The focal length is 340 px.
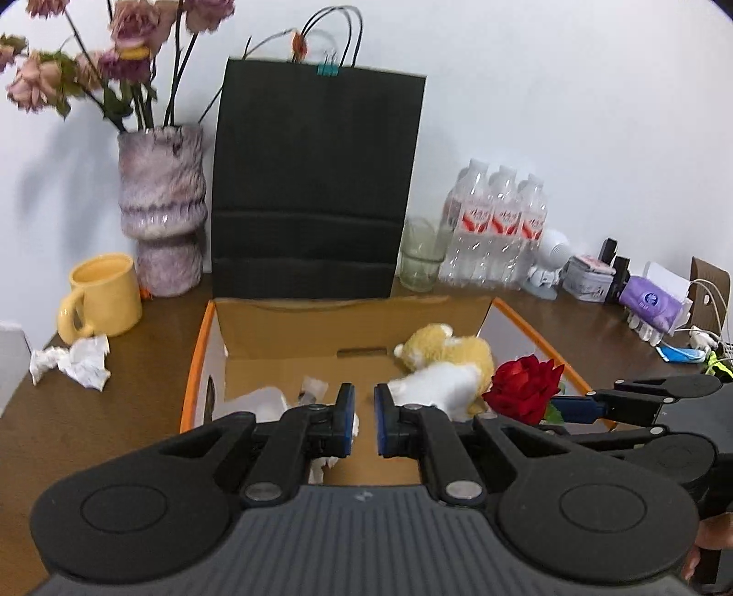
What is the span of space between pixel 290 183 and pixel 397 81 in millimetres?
189

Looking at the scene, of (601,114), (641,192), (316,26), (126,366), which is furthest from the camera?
(641,192)

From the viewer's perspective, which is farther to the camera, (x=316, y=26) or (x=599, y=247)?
(x=599, y=247)

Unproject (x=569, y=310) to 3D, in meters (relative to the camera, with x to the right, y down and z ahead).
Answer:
(0.402, 0.005, 0.594)

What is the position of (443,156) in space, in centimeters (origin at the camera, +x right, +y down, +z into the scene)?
(13.2, -25.6, 53.2)

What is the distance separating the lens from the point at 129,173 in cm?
33.6

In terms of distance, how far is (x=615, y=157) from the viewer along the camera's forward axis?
1.878 feet

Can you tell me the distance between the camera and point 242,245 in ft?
1.393

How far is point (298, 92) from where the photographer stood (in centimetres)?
35.4

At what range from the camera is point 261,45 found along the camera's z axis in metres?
0.370

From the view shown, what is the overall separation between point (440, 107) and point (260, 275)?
0.392 m

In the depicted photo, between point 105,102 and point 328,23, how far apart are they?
1.111 ft

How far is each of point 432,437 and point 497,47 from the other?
0.637 metres

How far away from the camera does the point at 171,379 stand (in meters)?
0.310

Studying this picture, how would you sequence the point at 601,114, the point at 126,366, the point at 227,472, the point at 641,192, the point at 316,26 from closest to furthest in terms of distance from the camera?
1. the point at 227,472
2. the point at 126,366
3. the point at 316,26
4. the point at 601,114
5. the point at 641,192

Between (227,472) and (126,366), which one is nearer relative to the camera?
(227,472)

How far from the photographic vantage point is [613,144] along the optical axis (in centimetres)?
55.6

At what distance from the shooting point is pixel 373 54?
16.75 inches

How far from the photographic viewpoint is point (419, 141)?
0.514 metres

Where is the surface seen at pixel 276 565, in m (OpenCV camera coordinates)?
(-0.014, 0.039, 0.039)

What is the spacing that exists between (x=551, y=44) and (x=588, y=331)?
0.553 metres

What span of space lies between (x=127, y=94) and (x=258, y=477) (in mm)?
462

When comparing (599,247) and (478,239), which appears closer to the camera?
(478,239)
